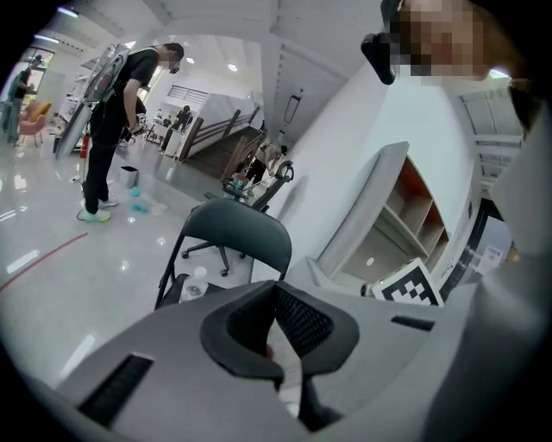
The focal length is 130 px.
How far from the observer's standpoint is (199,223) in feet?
1.42

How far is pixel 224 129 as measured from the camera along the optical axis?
13.658 feet

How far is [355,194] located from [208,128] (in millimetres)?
4583

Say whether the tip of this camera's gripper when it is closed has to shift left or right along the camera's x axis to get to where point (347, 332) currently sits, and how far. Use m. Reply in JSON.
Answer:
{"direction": "right", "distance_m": 0.024}

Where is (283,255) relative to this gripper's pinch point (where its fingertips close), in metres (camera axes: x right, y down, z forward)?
(0.022, 0.097, 0.416)

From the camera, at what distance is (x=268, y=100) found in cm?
266.5

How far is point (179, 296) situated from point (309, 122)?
3.93 metres

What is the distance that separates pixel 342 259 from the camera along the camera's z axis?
428mm

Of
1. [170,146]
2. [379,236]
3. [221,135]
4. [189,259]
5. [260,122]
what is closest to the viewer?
[379,236]

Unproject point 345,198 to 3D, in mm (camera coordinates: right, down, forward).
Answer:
(284, -85, 491)

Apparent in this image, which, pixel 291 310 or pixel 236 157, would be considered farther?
pixel 236 157

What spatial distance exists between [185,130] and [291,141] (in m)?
3.53

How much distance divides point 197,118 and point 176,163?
4.327ft

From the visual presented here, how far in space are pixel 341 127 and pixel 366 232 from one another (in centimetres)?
83.2

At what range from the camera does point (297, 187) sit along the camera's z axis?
1.19 m

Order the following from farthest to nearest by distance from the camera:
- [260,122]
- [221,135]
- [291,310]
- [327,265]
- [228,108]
1. [260,122]
2. [221,135]
3. [228,108]
4. [327,265]
5. [291,310]

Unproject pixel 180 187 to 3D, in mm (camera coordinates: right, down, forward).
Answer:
(-1746, -588, 2035)

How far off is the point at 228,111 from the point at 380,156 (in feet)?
17.36

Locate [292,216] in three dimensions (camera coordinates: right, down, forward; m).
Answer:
(0.127, -0.027, 0.970)

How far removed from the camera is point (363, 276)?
2.095 feet

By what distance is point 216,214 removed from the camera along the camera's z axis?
457 mm

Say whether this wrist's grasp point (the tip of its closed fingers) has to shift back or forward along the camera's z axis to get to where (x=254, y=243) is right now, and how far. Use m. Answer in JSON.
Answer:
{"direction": "forward", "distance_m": 0.394}

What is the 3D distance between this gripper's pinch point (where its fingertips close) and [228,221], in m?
0.41

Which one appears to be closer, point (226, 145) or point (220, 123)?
point (220, 123)

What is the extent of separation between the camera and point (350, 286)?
1.604 ft

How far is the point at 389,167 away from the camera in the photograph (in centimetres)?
37.0

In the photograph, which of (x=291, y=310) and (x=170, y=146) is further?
(x=170, y=146)
